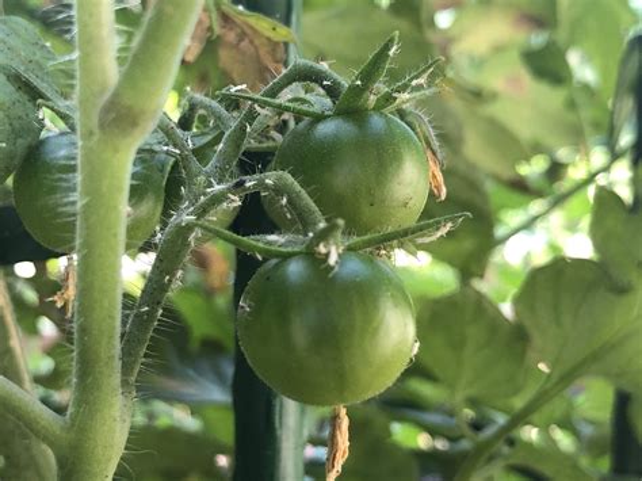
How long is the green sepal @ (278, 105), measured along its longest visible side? I'd put the green sepal @ (278, 105) at 0.8 inches.
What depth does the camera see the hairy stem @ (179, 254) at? It's roughly 11.2 inches from the lens.
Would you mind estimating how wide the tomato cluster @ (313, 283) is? roughly 2.8 inches
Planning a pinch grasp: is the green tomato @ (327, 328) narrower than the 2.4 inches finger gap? yes
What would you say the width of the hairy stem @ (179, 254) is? Something like 0.2 inches.
